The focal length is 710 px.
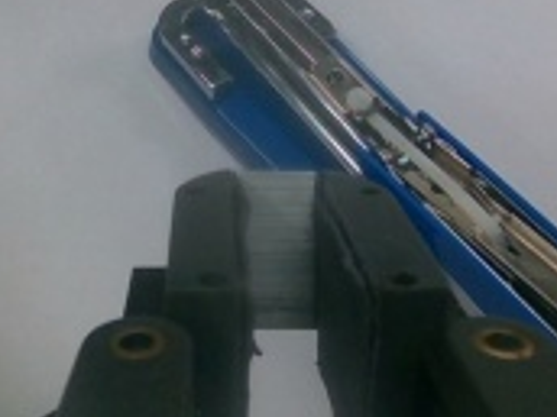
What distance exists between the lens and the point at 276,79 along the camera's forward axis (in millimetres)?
222

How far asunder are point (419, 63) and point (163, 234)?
115mm

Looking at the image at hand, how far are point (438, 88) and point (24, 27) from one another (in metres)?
0.160

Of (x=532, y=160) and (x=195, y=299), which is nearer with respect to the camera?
(x=195, y=299)

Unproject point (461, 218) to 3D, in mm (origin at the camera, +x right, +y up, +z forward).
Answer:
(46, -2, 184)

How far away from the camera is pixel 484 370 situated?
68 millimetres

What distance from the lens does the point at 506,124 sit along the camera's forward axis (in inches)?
9.67

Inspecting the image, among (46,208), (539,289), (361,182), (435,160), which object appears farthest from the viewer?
(46,208)

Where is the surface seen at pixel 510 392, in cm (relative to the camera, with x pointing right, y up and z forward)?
(2.0, -1.6, 6.5)

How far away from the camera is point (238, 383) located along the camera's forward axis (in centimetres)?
7.7

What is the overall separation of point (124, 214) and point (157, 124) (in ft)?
0.126

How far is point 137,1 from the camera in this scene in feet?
0.911

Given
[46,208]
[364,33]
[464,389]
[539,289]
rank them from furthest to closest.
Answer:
1. [364,33]
2. [46,208]
3. [539,289]
4. [464,389]

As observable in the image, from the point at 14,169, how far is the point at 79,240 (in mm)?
38

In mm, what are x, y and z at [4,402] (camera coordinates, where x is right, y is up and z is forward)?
(-74, -53, 185)

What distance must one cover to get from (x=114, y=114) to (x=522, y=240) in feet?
0.458

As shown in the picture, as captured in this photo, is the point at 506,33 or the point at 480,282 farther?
the point at 506,33

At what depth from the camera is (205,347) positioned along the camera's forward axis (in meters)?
0.076

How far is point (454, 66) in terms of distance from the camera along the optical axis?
0.260m

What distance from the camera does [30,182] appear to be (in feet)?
0.742

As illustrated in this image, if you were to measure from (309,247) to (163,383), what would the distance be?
0.043 m

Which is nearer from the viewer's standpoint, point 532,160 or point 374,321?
point 374,321

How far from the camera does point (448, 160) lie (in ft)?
0.639
